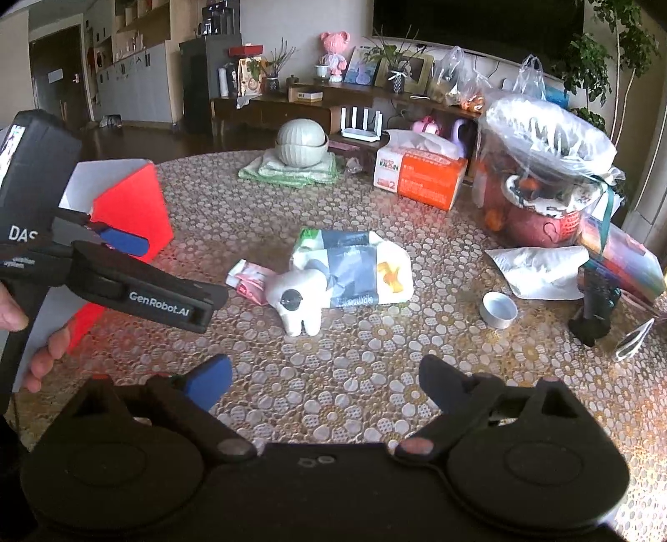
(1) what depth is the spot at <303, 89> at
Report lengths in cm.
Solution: Approximately 168.9 centimetres.
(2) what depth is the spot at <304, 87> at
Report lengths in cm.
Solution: Approximately 168.1 centimetres.
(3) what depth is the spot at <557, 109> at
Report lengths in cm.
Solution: Approximately 27.5 centimetres.
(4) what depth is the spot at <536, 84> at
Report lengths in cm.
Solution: Approximately 102.8 centimetres.
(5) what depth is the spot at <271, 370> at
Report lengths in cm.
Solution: Approximately 23.8 centimetres.
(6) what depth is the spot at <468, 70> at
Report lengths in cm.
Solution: Approximately 116.8 centimetres.
